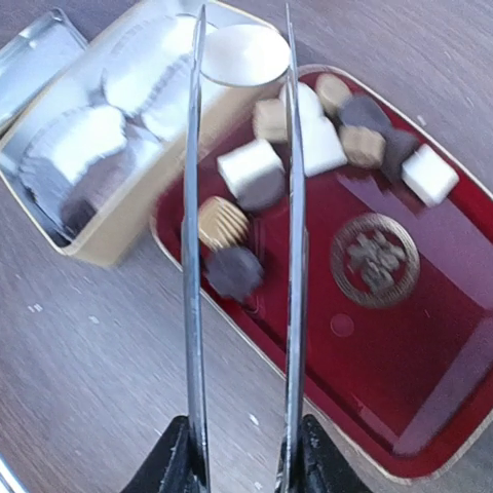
Which way should I slide the picture under the crop box to centre the red tray seen at [415, 375], left or right?
a: right
b: left
=> b
If only the right half of the picture were blacked out, would the white cube seen at [429, 177] be mostly blacked out too?
a: yes
b: no
=> a
Swinging the camera right or left: which one points it more at the white cube seen at [429, 177]?
a: right
b: left
=> a
